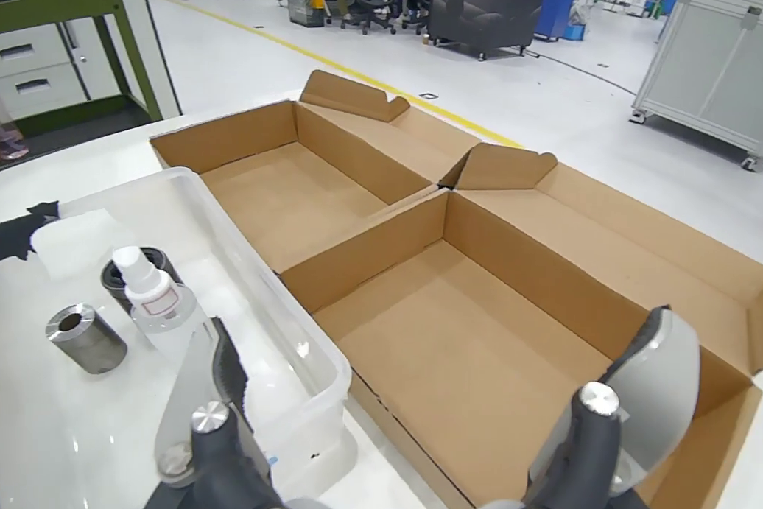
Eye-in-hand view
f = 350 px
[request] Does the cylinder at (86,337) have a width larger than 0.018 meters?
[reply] Yes
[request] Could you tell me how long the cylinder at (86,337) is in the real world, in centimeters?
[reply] Approx. 6.3 centimeters
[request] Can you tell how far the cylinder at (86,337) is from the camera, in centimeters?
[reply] Approx. 27.4 centimeters
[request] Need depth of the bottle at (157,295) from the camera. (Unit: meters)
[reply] Approx. 0.219 meters
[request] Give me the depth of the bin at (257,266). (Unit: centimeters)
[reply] Approx. 26.2 centimeters
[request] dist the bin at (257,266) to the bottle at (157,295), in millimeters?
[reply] Approx. 66 millimeters
